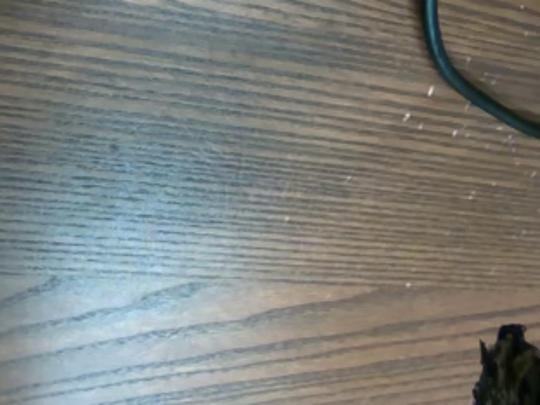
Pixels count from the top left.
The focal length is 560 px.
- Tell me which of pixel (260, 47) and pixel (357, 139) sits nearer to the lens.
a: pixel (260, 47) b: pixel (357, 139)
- a
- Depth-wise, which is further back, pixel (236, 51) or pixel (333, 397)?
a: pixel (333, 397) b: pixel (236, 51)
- a
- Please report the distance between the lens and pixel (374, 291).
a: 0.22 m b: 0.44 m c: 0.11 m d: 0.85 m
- a
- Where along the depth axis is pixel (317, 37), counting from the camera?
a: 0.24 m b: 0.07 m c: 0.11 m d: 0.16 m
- d
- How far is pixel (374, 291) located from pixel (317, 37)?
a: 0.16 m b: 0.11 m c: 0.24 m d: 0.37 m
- b
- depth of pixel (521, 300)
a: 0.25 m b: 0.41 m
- a
